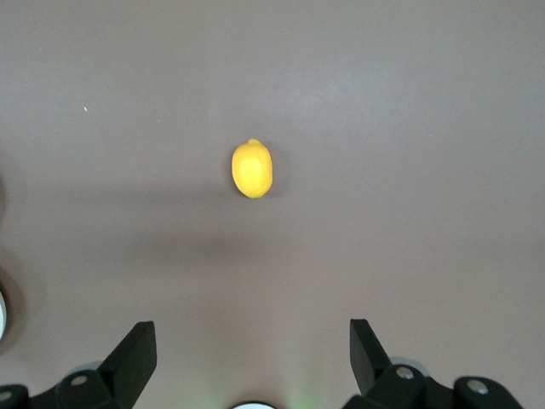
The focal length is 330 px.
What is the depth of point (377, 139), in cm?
53.4
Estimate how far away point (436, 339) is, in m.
0.61
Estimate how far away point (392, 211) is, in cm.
56.0
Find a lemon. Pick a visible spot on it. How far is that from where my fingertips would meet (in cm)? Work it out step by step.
Where the fingertips would meet: at (252, 325), depth ≈ 16.4 cm
Lemon: at (252, 162), depth ≈ 48.6 cm
Forward = object depth − fingertip depth = 48.6 − 16.4 = 32.2 cm
Right of the fingertips ≈ -2.2 cm
Down from the fingertips ≈ -12.4 cm
Total distance = √(forward² + right² + down²) = √(32.2² + (-2.2)² + (-12.4)²) = 34.6 cm
